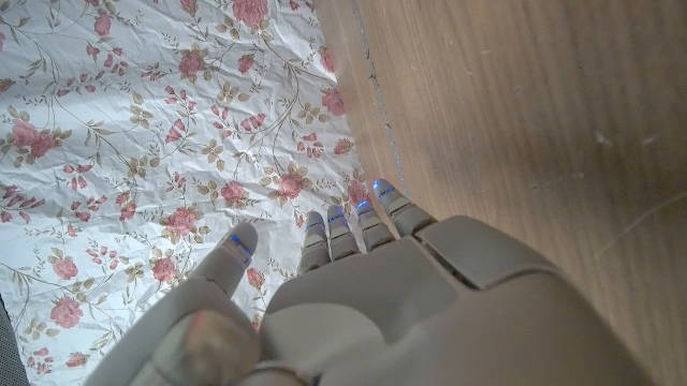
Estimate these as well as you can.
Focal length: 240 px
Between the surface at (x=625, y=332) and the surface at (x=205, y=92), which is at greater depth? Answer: Looks like the surface at (x=205, y=92).
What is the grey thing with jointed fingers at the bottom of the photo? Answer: It is a robot hand.
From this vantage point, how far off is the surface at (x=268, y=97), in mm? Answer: Maybe 537mm.
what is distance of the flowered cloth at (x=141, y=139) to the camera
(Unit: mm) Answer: Approximately 528mm.
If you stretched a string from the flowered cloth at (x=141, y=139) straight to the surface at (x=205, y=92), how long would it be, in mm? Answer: I'd say 171mm.
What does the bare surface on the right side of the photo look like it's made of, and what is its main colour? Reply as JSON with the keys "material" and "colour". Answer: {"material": "wood", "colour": "brown"}
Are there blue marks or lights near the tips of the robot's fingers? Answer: Yes, there are bright blue marks near the fingertips.
